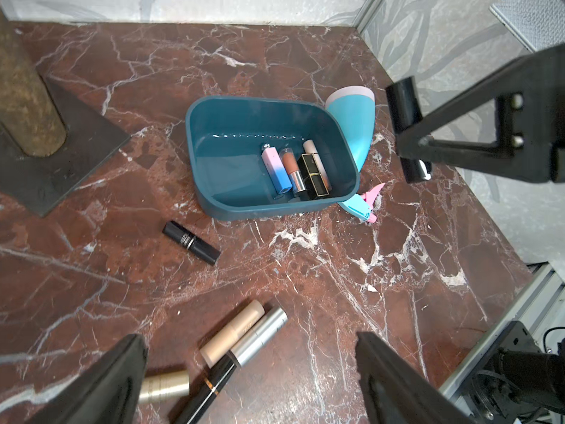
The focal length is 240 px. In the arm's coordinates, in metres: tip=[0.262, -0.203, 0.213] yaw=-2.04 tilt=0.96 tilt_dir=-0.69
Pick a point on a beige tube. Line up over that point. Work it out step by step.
Beige tube: pixel (232, 331)
Going straight down, the gripper lands at: (195, 339)
Gap right in the image ≈ 0.039 m
Gap up in the image ≈ 0.007 m
Image right, in the arm's axes = (cos(yaw), sin(yaw)) = (cos(-2.04), sin(-2.04)) = (-0.452, -0.892)
Image up, in the arm's axes = (-sin(yaw), cos(yaw)) = (0.892, -0.452)
Move = gap right * image right + gap up * image up = 0.039 * (-0.452, -0.892) + 0.007 * (0.892, -0.452) = (-0.011, -0.038) m
Goal = tip + move = (0.262, -0.203) + (-0.011, -0.038) = (0.251, -0.241) m
Distance to move = sqrt((-0.011)^2 + (-0.038)^2) = 0.040 m
Lined up before moving (within 0.02 m)? 0.040 >= 0.02, so no
